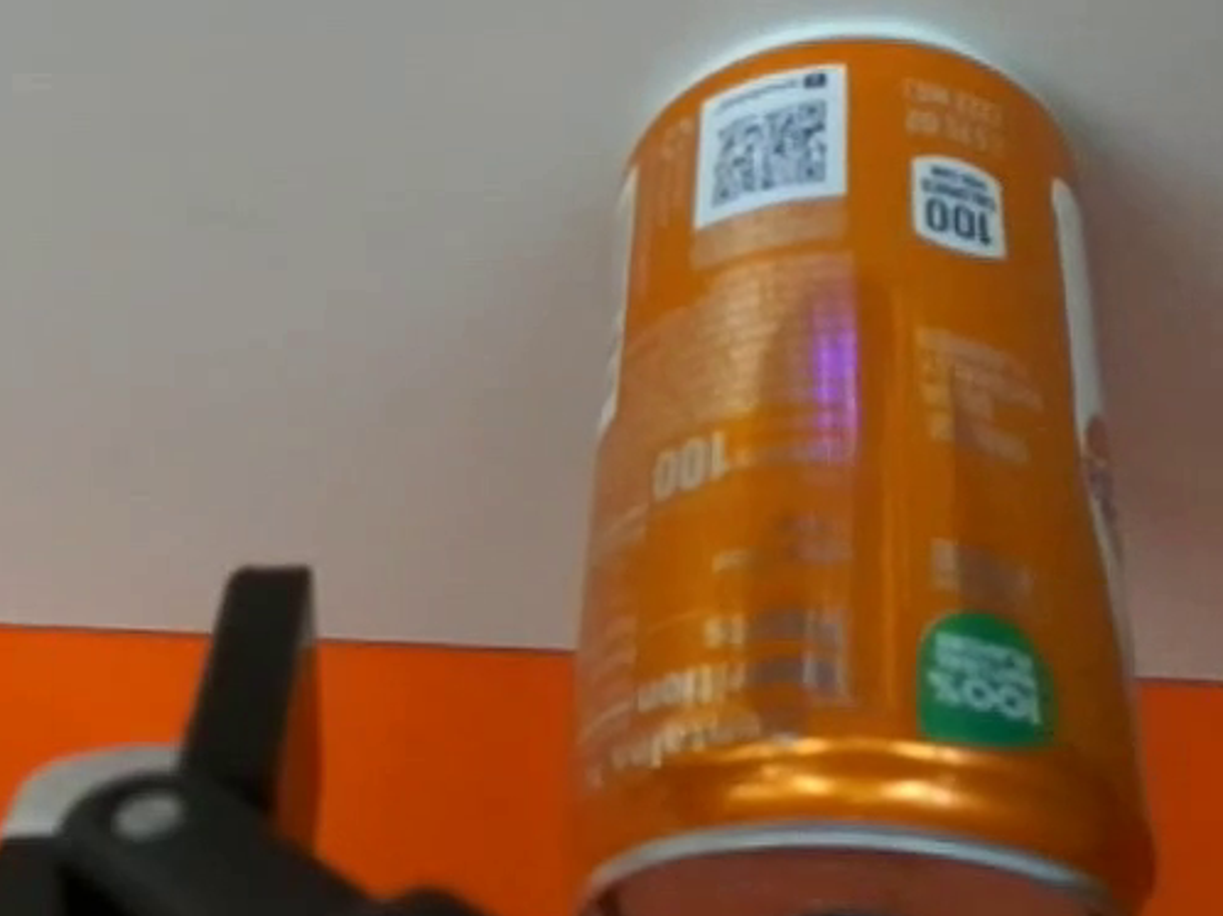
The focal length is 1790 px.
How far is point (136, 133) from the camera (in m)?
0.239
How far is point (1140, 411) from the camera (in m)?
0.259
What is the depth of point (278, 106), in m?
0.232
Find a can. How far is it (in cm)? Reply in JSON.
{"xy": [865, 843], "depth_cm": 14.8}
